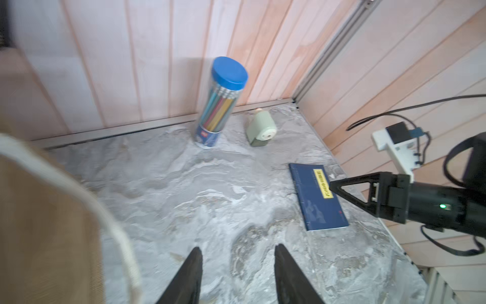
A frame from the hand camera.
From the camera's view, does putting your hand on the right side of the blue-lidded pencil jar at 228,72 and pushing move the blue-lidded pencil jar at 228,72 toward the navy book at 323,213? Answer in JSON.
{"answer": "no"}
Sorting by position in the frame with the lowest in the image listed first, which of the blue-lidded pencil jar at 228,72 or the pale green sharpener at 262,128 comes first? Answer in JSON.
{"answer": "the pale green sharpener"}
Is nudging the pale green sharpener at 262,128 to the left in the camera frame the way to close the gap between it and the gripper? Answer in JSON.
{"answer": "yes"}
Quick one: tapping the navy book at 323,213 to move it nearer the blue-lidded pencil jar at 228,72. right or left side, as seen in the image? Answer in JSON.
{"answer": "right"}
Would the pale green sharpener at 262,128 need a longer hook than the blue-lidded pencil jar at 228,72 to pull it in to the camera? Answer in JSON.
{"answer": "yes"}
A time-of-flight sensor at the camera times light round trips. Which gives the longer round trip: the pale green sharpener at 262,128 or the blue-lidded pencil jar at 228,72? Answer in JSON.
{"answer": "the pale green sharpener"}
